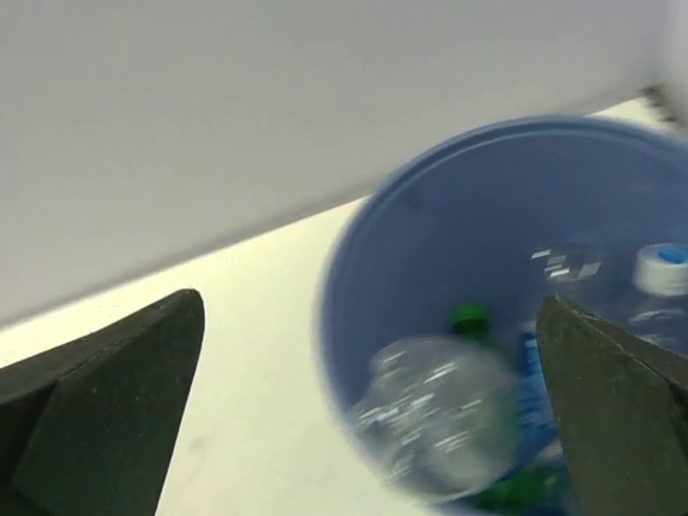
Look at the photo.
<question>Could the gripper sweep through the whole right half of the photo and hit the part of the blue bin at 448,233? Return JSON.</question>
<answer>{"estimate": "yes"}</answer>
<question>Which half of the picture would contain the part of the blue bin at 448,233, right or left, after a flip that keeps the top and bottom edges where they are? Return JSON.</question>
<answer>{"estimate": "left"}</answer>
